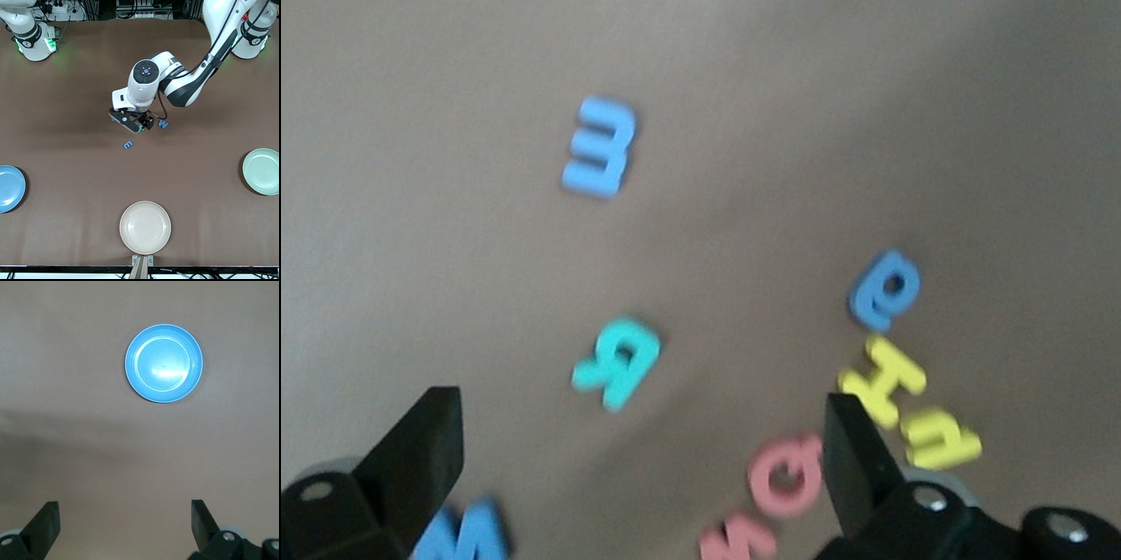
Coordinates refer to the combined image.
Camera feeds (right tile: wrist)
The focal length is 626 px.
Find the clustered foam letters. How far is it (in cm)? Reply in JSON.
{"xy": [775, 477], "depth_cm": 28.7}
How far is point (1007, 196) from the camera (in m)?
0.291
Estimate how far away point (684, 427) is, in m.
0.281
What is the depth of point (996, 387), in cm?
29.7
